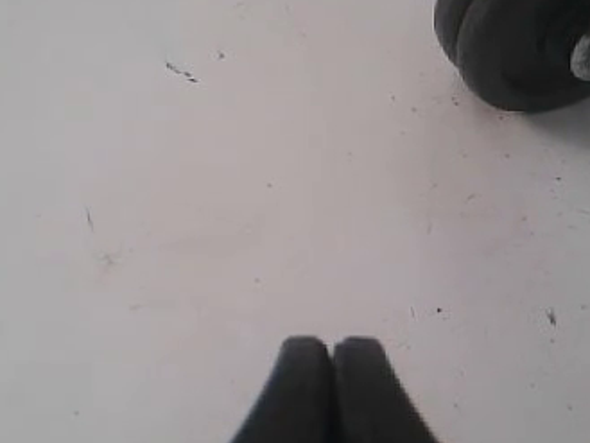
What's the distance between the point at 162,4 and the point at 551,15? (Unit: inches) 5.7 inches
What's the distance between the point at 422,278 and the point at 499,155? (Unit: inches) 2.4 inches
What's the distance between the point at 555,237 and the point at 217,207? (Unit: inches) 4.1 inches
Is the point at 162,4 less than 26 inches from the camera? yes
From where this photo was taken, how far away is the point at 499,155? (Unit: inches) 11.5 inches
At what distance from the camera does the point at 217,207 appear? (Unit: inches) 10.5 inches
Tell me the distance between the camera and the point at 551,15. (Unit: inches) 10.1 inches
